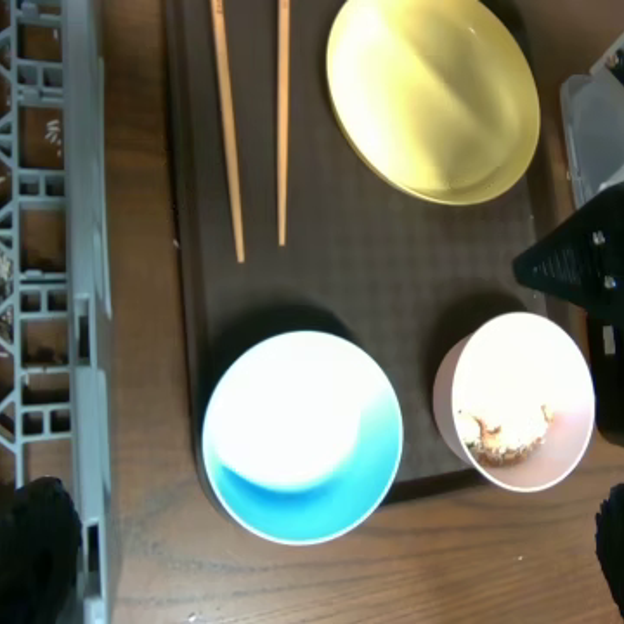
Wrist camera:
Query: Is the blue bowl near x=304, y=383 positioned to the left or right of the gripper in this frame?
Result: left
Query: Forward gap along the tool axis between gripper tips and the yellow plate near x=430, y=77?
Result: 41.0 cm
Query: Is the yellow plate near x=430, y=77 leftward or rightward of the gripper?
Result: right
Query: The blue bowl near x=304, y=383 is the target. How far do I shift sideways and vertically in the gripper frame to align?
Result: 2.1 cm to the left, 12.9 cm down
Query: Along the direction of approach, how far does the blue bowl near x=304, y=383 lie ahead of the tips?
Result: 23.6 cm
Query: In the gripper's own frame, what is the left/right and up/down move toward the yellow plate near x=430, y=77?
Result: 7.3 cm to the right, 4.4 cm up
